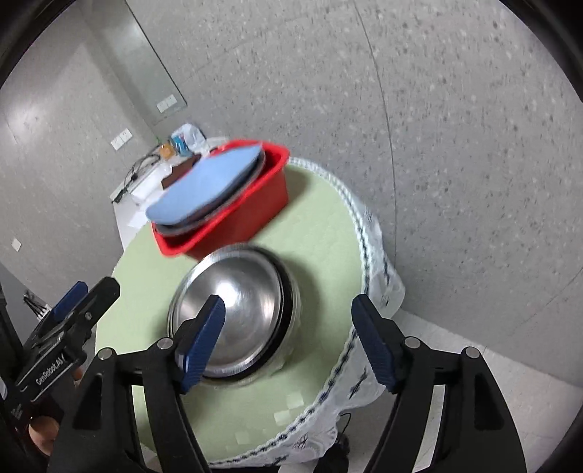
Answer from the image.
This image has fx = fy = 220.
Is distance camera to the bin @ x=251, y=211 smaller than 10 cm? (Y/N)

N

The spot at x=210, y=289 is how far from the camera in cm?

~21.0 cm

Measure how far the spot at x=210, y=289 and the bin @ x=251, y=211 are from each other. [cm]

~11.8 cm

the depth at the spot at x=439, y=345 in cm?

~79.2 cm

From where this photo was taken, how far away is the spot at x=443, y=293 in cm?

~65.8 cm

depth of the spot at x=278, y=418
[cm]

~16.6 cm

